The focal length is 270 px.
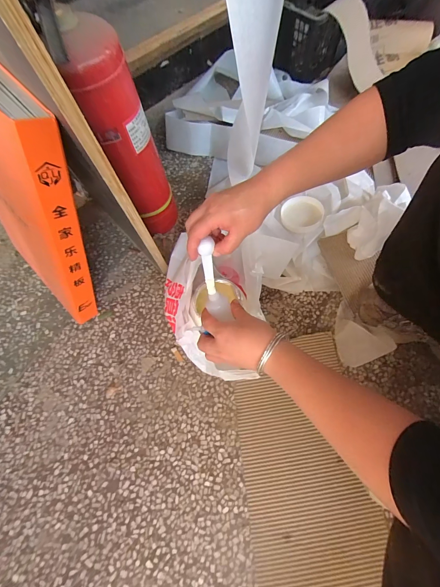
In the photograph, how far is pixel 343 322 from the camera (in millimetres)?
559

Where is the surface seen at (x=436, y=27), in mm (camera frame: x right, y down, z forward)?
(733, -901, 804)

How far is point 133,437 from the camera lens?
543mm

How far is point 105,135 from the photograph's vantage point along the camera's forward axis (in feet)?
1.325

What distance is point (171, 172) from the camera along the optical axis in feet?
2.423

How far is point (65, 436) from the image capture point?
554 millimetres

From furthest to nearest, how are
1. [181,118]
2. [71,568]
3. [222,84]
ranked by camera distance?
[222,84], [181,118], [71,568]

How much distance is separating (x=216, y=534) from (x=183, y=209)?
2.209 feet

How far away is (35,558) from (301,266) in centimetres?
71.1

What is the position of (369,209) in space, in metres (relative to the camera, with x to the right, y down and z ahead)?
(0.337, -0.192, 0.570)

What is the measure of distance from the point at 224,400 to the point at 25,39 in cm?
56.4

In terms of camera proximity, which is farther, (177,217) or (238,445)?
(177,217)

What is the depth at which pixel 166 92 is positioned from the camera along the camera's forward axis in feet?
2.692

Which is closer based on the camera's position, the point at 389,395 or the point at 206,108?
the point at 389,395

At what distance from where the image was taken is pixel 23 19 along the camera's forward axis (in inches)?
7.88

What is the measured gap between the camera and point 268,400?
0.541 m

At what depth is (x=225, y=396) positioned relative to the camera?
0.552 meters

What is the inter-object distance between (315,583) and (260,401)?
0.884ft

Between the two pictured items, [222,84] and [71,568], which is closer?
[71,568]

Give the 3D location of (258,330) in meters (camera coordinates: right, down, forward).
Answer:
(0.053, 0.047, 0.358)

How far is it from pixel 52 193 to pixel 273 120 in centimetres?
60.4

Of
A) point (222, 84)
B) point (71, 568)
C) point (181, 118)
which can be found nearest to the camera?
point (71, 568)

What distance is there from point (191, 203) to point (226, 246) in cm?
39.8
